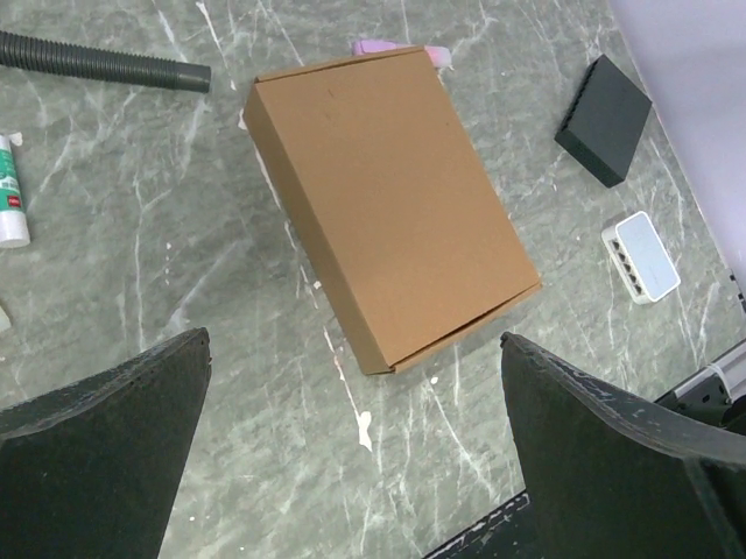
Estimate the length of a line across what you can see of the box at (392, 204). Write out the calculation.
Real span ≈ 26.2 cm
Edges: (326, 63), (457, 339)
Span in the image = √((457 − 326)² + (339 − 63)²) = 306 px
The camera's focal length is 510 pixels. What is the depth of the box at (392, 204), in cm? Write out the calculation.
Distance from the camera = focal length × real span ÷ span in the image = 510 × 26.2 ÷ 306 = 43.7 cm
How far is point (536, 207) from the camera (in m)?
0.584
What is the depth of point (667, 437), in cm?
7.4
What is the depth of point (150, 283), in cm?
39.4
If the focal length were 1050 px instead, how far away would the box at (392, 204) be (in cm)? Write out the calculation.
Distance from the camera = focal length × real span ÷ span in the image = 1050 × 26.2 ÷ 306 = 89.9 cm
